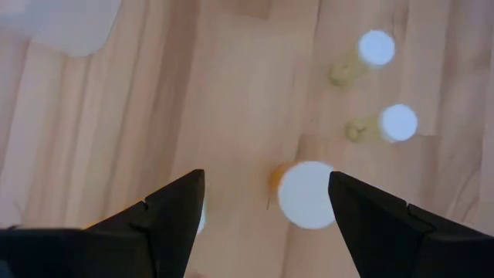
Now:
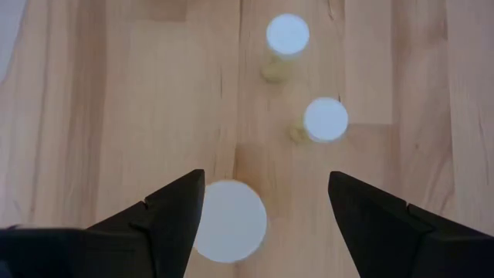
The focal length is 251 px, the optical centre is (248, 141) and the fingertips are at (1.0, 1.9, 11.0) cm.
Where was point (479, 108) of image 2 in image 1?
out of view
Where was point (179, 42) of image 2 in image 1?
[260, 39]
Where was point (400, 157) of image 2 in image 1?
[437, 165]
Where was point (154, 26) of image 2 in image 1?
[239, 22]
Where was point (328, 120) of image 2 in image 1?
[398, 122]
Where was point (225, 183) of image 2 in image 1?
[307, 164]
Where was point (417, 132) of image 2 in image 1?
[454, 145]
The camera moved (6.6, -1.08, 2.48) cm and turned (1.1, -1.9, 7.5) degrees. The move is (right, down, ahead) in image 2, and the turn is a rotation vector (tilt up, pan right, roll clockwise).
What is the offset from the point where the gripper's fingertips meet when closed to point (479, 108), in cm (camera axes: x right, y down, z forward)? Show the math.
In image 1: out of view, so can't triangulate
Depth ≈ 22.2 cm
Right of the camera ≈ 20.7 cm
Down from the camera ≈ -3.0 cm
Offset = (right, down, depth) - fingertips = (20.7, -3.0, 22.2) - (1.0, 1.9, 11.0) = (19.7, -4.9, 11.2) cm
Between the fingers? no
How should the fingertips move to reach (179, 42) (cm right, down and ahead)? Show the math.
In image 1: (260, 39)
Lens distortion: small
Without the rotation = (260, 39) rotated by (-1.1, 1.9, -7.5) degrees = (255, 43)
Shift in x = 255 - 179 = 76 px
Pixels from centre = 255 - 248 = 7 px
Depth = (focal length × move right - pixels from centre × move ahead) / shift = (251 × 6.6 - 7 × 2.48) / 76 = (1656.6 - 17.36) / 76 = 1639.24 / 76 = 21.6 cm
Right of the camera = (x - centre x) × depth / focal length = (179 - 248) × 21.6 / 251 = -5.9 cm
Down from the camera = (y - centre y) × depth / focal length = (42 - 141) × 21.6 / 251 = -8.5 cm
Offset = (right, down, depth) - fingertips = (-5.9, -8.5, 21.6) - (1.0, 1.9, 11.0) = (-6.9, -10.4, 10.6) cm
Between the fingers? no
